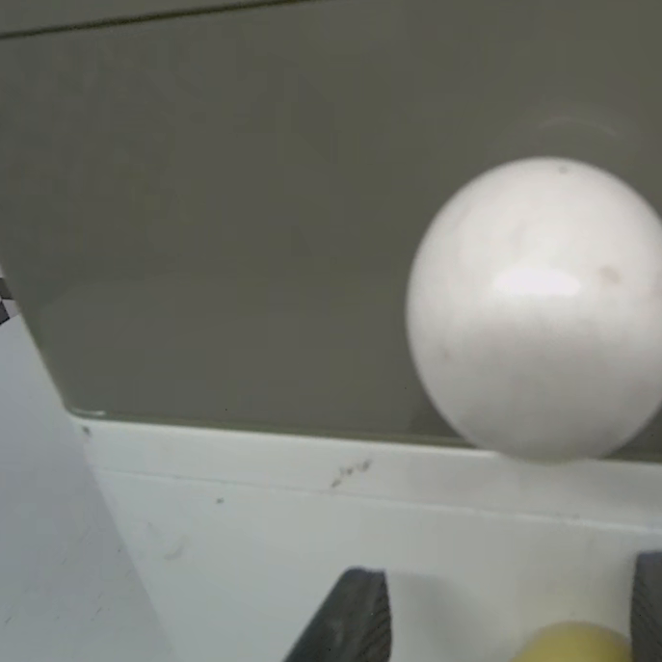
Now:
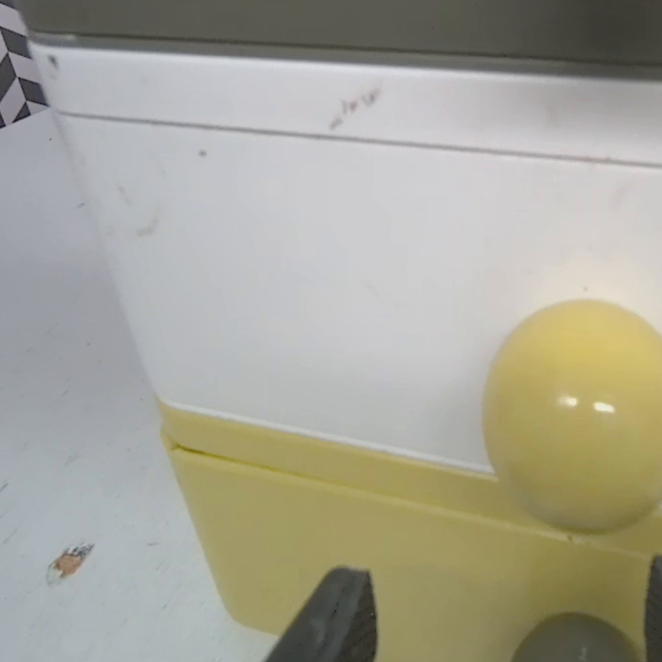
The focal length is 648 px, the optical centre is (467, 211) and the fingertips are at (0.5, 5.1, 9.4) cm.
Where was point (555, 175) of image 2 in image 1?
[533, 528]
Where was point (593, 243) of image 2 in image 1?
[574, 579]
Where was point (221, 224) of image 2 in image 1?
[242, 549]
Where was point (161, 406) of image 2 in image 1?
out of view
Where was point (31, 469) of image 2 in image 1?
out of view
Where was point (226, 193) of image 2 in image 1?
[243, 530]
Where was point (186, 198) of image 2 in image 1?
[207, 532]
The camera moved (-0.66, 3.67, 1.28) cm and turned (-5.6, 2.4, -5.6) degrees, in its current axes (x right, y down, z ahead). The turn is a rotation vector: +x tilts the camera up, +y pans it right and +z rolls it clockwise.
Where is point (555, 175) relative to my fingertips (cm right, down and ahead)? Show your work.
In image 1: (533, 528)
Lens distortion: small, but non-square pixels can throw off triangulation
Depth by eye ≈ 9.0 cm
Right of the camera = (x − centre x) × depth / focal length = (555 − 467) × 9.0 / 648 = 1.2 cm
Down from the camera = (y − centre y) × depth / focal length = (175 − 211) × 9.0 / 648 = -0.5 cm
From the fingertips = (right, down, depth) − fingertips = (1.2, -0.5, 9.0) − (0.5, 5.1, 9.4) = (0.7, -5.6, -0.4) cm
Between the fingers? no
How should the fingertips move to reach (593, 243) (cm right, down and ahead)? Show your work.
In image 1: (574, 579)
Lens distortion: small, but non-square pixels can throw off triangulation
Depth by eye ≈ 9.3 cm
Right of the camera = (x − centre x) × depth / focal length = (593 − 467) × 9.3 / 648 = 1.8 cm
Down from the camera = (y − centre y) × depth / focal length = (243 − 211) × 9.3 / 648 = 0.5 cm
From the fingertips = (right, down, depth) − fingertips = (1.8, 0.5, 9.3) − (0.5, 5.1, 9.4) = (1.3, -4.6, -0.1) cm
Between the fingers? no
